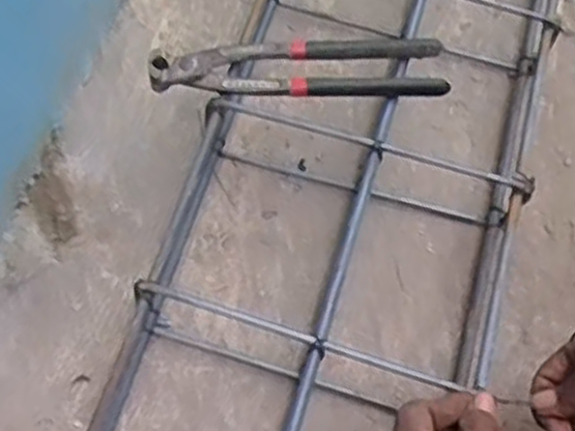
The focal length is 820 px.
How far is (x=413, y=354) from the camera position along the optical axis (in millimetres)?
620

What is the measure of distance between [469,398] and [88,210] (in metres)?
0.318

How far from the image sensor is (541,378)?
52.9 cm

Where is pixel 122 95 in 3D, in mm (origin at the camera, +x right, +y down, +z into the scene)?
(-136, -99, 683)

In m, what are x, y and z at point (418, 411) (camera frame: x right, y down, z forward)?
(0.078, 0.118, 0.490)

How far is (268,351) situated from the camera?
0.602m

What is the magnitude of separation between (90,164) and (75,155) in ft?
0.045

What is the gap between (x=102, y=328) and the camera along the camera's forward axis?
1.985ft

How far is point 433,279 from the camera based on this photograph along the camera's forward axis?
64.2 centimetres

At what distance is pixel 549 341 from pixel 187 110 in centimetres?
34.5

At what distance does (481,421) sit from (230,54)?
1.021ft

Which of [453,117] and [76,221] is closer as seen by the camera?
[76,221]

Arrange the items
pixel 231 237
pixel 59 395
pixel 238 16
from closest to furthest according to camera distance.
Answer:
pixel 59 395, pixel 231 237, pixel 238 16

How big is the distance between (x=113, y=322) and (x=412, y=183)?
265 mm

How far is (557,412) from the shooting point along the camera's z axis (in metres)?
0.511

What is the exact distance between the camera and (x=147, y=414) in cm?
58.4

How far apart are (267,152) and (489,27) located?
0.238 m

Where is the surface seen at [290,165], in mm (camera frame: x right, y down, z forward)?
(3, -41, 673)

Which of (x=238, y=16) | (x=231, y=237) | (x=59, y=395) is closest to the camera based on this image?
(x=59, y=395)

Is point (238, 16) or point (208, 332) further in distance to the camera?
point (238, 16)

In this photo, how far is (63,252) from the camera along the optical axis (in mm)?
622

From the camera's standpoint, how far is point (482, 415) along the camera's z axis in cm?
50.0

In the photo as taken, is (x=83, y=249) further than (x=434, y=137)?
No
